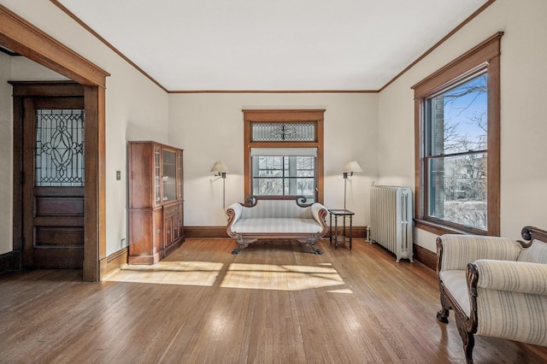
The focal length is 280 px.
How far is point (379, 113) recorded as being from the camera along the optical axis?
5438 mm

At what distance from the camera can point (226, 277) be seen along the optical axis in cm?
345

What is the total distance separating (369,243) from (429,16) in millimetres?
3593

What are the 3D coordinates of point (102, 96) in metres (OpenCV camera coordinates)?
(-2.07, -1.04, 3.43)

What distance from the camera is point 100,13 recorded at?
2873mm

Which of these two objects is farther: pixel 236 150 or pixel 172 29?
pixel 236 150

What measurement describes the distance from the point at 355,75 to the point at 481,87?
202 cm

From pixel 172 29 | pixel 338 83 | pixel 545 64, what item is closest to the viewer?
pixel 545 64

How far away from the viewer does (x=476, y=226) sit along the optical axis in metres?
3.07

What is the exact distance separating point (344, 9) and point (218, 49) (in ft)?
5.50

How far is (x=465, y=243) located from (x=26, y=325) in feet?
11.9

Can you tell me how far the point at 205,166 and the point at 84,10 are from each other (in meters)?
3.09

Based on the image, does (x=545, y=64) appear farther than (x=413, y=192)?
No

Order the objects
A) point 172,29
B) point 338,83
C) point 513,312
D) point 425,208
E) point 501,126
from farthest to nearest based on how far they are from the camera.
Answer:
point 338,83 → point 425,208 → point 172,29 → point 501,126 → point 513,312

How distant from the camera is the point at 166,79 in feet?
15.9

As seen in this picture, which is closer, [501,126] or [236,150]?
[501,126]

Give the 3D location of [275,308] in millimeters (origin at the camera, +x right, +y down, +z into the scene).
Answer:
(20, 1167, 2619)

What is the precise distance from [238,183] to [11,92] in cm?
349

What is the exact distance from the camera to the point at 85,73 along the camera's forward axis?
123 inches

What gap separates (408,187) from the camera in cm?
422

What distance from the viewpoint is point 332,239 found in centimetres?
530

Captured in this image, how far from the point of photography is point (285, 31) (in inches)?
126

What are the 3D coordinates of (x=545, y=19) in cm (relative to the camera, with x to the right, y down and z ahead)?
(207, -124, 215)
